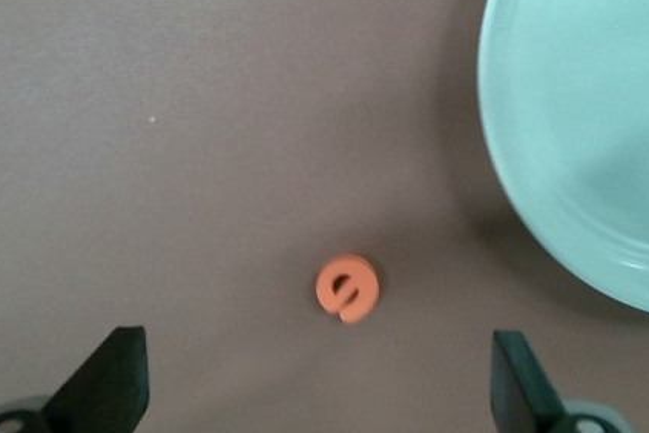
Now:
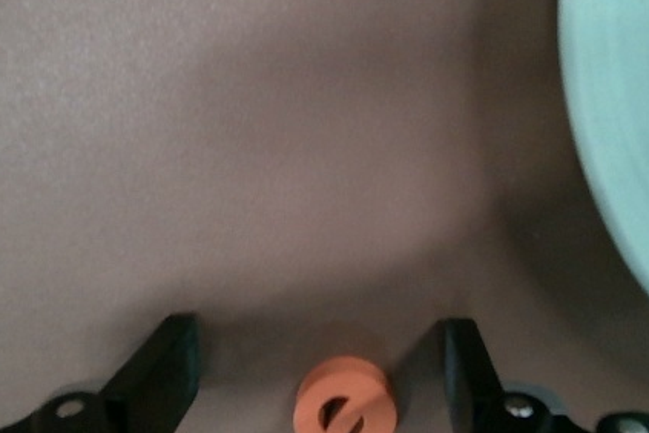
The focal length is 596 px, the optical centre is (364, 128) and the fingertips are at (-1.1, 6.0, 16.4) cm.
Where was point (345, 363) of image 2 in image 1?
[351, 256]
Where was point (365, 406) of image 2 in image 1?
[360, 282]
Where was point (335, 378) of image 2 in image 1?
[343, 263]
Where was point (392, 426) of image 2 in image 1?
[375, 295]
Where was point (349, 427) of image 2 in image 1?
[349, 293]
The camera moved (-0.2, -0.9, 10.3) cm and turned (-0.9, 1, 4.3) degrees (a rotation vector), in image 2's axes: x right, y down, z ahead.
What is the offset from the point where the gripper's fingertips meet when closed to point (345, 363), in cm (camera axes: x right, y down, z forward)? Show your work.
In image 1: (351, 256)
Lens distortion: small
With the camera's turn undone = (351, 256) rotated by (0.9, -1, -4.3) degrees = (350, 247)
Parallax in y = 247 - 363 = -116 px
Pixels from centre = 247 - 128 = 119 px
Depth = (focal length · move down - pixels from centre · move ahead) / parallax = (596 · (-0.9) - 119 · 10.3) / (-116) = (-536.4 - 1225.7) / (-116) = -1762.1 / (-116) = 15.2 cm
Right of the camera = (x - centre x) · depth / focal length = (345 - 364) · 15.2 / 596 = -0.5 cm
Down from the camera = (y - centre y) · depth / focal length = (363 - 128) · 15.2 / 596 = 6.0 cm
From the fingertips = (right, down, depth) - fingertips = (-0.5, 6.0, 15.2) - (-1.1, 6.0, 16.4) = (0.6, 0.0, -1.2) cm
Is that point where the fingertips would close? yes
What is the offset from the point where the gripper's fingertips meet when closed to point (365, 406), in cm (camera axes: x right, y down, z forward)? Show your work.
In image 1: (360, 282)
Lens distortion: small
With the camera's turn undone = (360, 282) rotated by (0.9, -1, -4.3) degrees = (361, 272)
Parallax in y = 272 - 406 = -134 px
Pixels from centre = 272 - 128 = 144 px
Depth = (focal length · move down - pixels from centre · move ahead) / parallax = (596 · (-0.9) - 144 · 10.3) / (-134) = (-536.4 - 1483.2) / (-134) = -2019.6 / (-134) = 15.1 cm
Right of the camera = (x - centre x) · depth / focal length = (365 - 364) · 15.1 / 596 = 0.0 cm
Down from the camera = (y - centre y) · depth / focal length = (406 - 128) · 15.1 / 596 = 7.0 cm
From the fingertips = (right, down, depth) - fingertips = (0.0, 7.0, 15.1) - (-1.1, 6.0, 16.4) = (1.1, 1.0, -1.3) cm
Is that point where the fingertips would close? yes
